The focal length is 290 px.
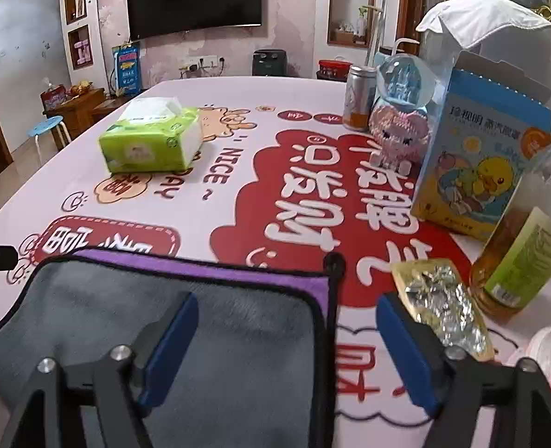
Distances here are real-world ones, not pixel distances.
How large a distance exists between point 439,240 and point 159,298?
289 millimetres

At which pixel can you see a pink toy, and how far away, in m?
(396, 131), 0.346 m

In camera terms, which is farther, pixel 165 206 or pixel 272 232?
pixel 165 206

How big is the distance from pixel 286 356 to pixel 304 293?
0.054 metres

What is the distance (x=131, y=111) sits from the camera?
0.377m

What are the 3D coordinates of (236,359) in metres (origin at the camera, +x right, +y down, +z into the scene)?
(-0.028, 0.094, 0.181)

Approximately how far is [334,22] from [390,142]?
1.727 m

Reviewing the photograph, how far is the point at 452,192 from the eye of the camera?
26.2 cm

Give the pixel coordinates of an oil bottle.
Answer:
(532, 233)

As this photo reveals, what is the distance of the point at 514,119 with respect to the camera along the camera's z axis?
0.180m

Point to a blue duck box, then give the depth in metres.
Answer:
[485, 163], 0.222 metres

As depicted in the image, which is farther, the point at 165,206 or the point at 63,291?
the point at 165,206

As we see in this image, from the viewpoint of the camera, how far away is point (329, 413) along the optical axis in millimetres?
147

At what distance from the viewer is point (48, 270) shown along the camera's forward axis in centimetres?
22.7

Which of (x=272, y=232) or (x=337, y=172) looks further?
(x=337, y=172)

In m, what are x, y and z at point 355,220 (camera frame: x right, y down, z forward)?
(0.088, -0.004, 0.303)

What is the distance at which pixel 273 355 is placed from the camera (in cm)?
18.2

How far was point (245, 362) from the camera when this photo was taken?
7.06 inches

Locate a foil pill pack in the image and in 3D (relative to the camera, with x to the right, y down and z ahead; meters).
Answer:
[443, 303], at (0.146, 0.071, 0.210)

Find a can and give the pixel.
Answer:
(359, 99)

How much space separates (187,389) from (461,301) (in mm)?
235

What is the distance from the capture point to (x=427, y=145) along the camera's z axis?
33.9cm
